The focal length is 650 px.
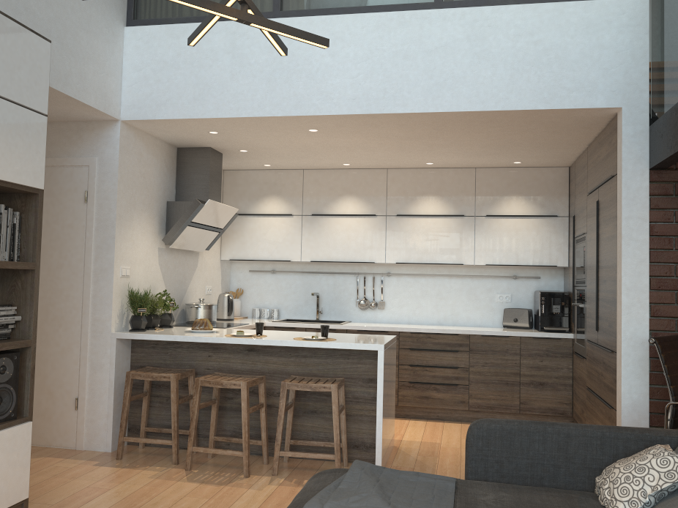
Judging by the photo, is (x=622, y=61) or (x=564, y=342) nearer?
(x=622, y=61)

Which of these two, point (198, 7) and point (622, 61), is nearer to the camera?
point (198, 7)

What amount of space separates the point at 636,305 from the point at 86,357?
375 centimetres

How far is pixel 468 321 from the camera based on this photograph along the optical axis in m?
6.55

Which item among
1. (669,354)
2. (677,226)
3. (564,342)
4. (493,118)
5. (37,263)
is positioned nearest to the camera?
(37,263)

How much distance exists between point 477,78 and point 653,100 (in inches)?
43.6

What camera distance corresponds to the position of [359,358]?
14.9 feet

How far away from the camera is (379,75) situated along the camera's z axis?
439cm

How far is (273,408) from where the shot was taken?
465cm

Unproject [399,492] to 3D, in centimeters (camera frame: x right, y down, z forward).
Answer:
(24, 94, 255)

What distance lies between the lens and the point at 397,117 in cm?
447

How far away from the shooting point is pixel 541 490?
272 cm

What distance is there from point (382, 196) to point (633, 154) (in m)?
2.78

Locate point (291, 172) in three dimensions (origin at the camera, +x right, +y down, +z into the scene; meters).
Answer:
(-0.49, -0.84, 6.65)

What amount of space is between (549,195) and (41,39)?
456 centimetres

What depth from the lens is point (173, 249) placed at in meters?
5.66

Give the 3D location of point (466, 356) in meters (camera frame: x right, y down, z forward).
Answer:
(1.16, 0.94, 5.97)

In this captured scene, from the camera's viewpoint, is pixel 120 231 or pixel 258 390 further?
pixel 120 231

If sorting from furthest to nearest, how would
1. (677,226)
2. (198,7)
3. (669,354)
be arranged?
(677,226), (669,354), (198,7)

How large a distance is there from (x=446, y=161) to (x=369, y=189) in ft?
2.84

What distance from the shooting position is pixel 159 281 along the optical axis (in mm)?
5401

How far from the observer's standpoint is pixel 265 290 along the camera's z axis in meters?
6.97

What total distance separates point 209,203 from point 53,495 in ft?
8.36
